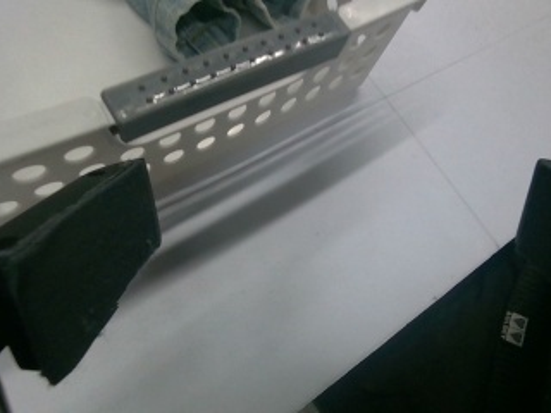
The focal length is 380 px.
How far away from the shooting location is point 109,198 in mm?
76

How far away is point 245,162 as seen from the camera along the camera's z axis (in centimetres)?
19.1

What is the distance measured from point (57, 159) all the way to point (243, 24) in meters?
0.138

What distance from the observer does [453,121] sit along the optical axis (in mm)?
217

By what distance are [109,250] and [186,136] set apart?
84 mm

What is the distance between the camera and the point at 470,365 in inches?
8.92

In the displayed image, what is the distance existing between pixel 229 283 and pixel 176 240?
31mm

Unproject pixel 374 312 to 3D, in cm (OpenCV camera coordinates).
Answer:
(4.7, 5.0, 17.2)

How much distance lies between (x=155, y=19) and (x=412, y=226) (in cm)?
16.0

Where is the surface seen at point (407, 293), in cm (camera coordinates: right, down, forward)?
(6.4, 4.3, 17.7)

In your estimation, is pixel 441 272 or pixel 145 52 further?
pixel 145 52

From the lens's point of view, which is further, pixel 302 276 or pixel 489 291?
pixel 489 291

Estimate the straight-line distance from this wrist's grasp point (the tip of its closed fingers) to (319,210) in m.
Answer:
0.081

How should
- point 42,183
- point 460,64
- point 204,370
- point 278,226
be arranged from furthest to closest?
point 460,64
point 278,226
point 204,370
point 42,183

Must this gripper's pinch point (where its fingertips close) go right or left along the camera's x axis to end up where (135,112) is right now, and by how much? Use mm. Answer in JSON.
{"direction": "left", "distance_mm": 51}

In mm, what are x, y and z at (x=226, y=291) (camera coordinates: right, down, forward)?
(-21, 38, 168)

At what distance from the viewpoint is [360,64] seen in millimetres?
182

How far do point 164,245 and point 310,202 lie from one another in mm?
72

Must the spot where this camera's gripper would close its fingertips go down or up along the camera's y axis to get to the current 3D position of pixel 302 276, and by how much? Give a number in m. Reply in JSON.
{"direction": "down", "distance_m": 0.037}

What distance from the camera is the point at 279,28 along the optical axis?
0.379ft

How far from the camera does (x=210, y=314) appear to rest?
0.538 ft

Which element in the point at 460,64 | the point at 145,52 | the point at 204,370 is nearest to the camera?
the point at 204,370

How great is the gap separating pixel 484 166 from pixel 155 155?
0.588ft

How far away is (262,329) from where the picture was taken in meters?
0.164

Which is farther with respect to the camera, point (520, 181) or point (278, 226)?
point (520, 181)

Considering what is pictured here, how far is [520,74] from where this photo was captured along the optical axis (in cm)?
23.8

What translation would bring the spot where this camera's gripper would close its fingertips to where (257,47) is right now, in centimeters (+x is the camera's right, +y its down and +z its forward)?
(-2.0, -4.3, 0.5)
